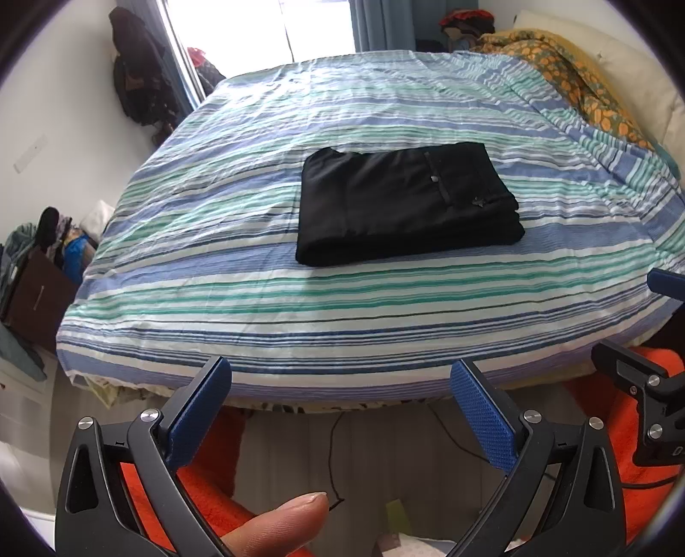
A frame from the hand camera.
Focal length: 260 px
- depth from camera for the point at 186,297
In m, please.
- The camera is 0.340 metres from the point at 186,297.
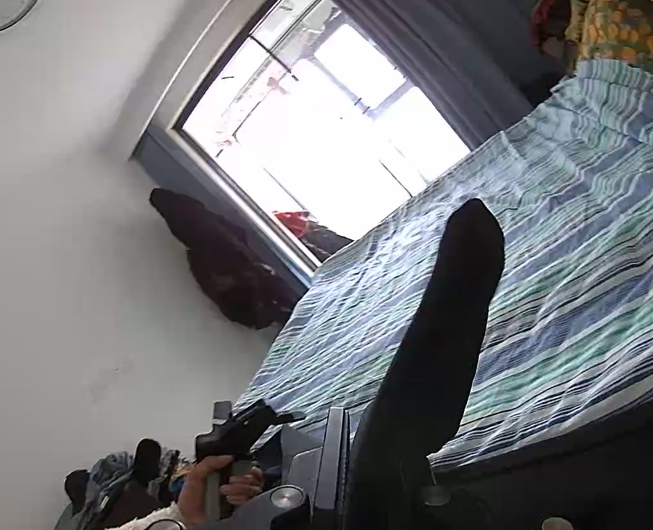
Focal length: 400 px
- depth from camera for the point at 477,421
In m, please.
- The camera is 0.406 metres from the point at 477,421.
